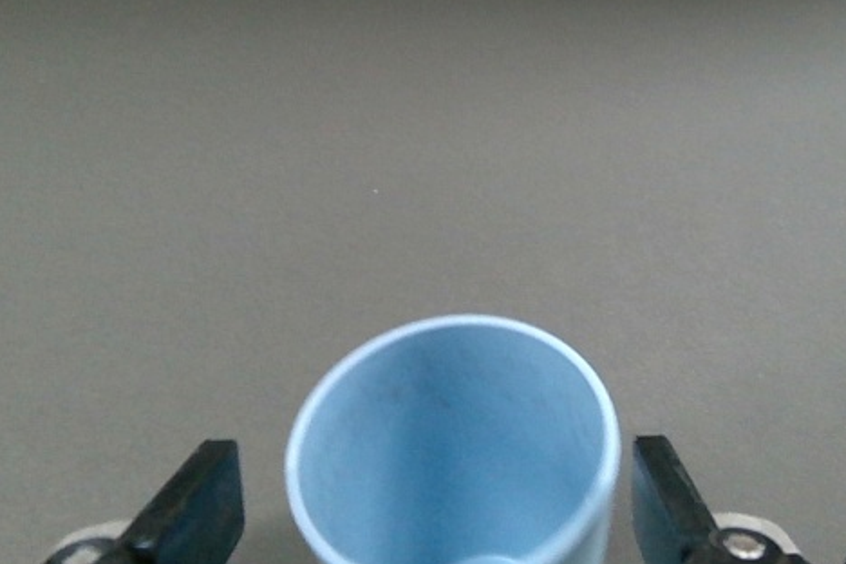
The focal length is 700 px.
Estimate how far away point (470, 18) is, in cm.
39.5
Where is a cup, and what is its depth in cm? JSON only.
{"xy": [451, 456], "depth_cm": 20.5}
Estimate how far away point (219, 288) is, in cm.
28.3
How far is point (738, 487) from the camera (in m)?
0.28
